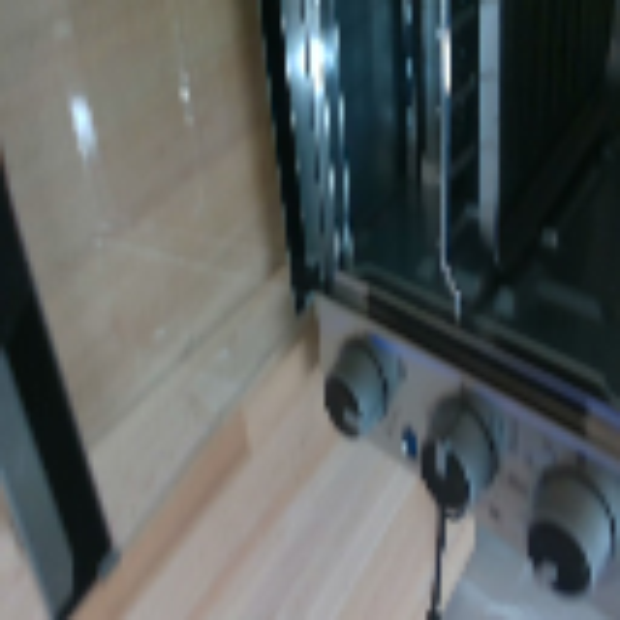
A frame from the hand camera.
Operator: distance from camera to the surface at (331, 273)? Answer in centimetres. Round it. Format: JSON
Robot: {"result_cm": 35}
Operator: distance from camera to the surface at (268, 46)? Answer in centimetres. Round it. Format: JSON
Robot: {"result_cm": 29}
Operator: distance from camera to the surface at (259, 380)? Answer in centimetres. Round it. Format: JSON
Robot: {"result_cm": 35}
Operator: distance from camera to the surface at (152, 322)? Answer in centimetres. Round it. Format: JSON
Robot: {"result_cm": 28}
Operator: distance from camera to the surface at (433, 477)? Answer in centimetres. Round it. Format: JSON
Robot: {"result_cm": 30}
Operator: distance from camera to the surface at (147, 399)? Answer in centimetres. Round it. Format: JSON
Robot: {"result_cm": 29}
